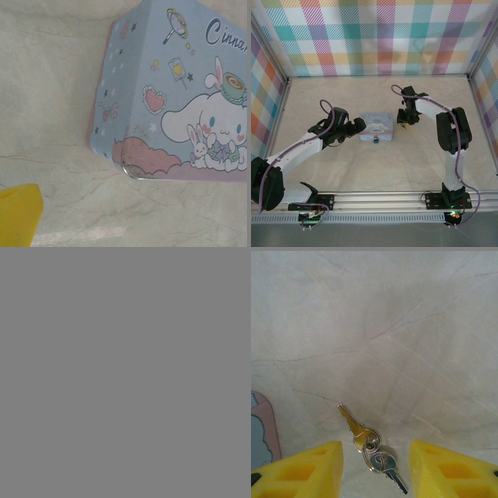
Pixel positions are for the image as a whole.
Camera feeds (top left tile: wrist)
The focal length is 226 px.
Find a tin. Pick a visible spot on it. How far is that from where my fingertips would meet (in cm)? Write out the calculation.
Where the fingertips would meet: pixel (151, 195), depth ≈ 9.3 cm
Tin: pixel (192, 86), depth ≈ 16.0 cm
Ahead = object depth − fingertip depth = 16.0 − 9.3 = 6.7 cm
Right of the fingertips ≈ 3.0 cm
Down from the fingertips ≈ -5.2 cm
Straight-line distance = √(ahead² + right² + down²) = √(6.7² + 3.0² + (-5.2)²) = 9.0 cm
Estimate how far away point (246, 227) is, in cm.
32.9
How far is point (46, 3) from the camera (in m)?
0.175
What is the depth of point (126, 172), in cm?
13.3
